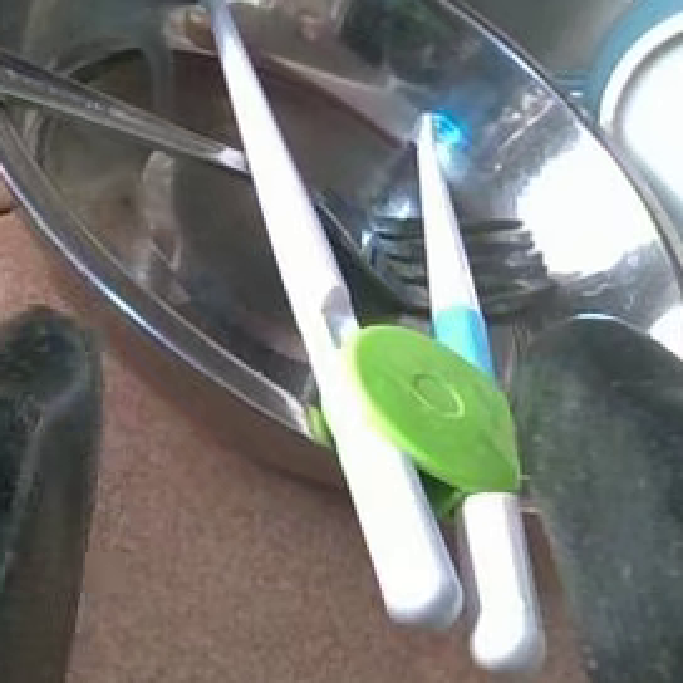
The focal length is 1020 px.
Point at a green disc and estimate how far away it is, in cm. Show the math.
Location: (438, 410)
Opposite edges: (359, 335), (519, 481)
Size in pixels = √((519 - 359)² + (481 - 335)²) = 217 px
Physical size ≈ 2.5 cm
Depth = focal length · physical size / size in pixels = 1020 · 2.5 / 217 = 11.8 cm
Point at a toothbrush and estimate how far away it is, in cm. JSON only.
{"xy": [505, 636], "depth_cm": 8.8}
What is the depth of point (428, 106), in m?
0.216
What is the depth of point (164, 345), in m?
0.120
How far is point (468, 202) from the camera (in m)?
0.210
